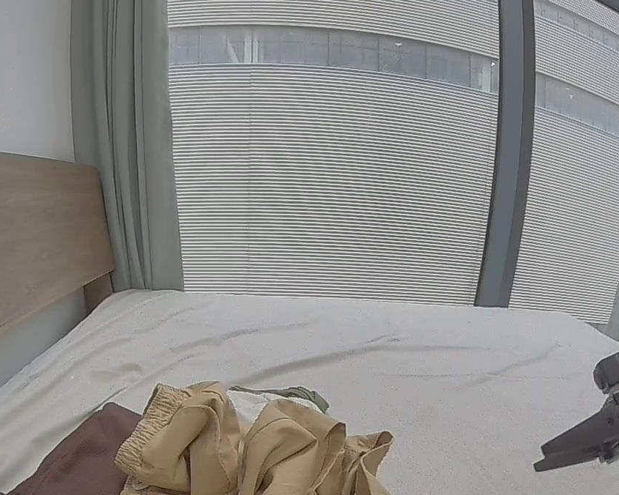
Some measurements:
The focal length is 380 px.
Which is the closer of the two, point (373, 366) or point (546, 217)?
Answer: Closer: point (373, 366)
Give an estimate of the distance between point (546, 217) and point (260, 211).
Answer: Around 124 cm.
Find the distance between point (354, 296) and the camera.
Answer: Looks like 161 cm.
is point (467, 318) closer than 200 cm to the camera
Answer: yes
Is it more than 100 cm from the camera to point (260, 211)?
Answer: yes
